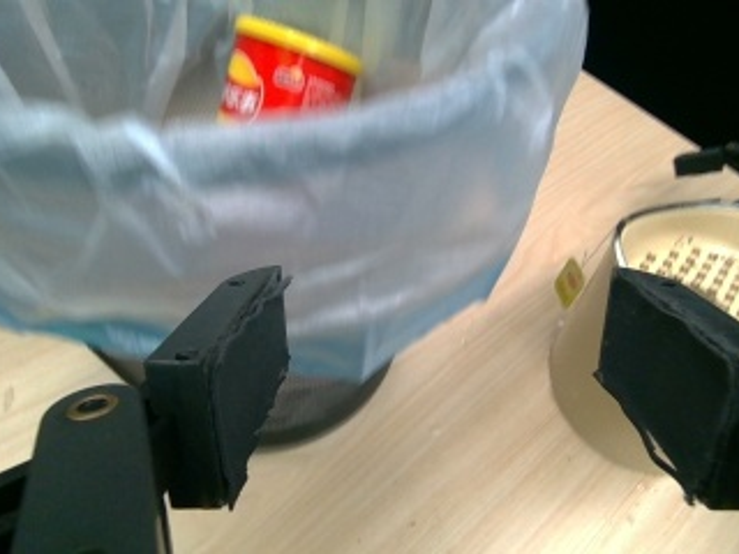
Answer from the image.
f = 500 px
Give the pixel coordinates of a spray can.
not in the image
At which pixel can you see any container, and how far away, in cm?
column 721, row 278, 31.1 centimetres
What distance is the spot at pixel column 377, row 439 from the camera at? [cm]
34.4
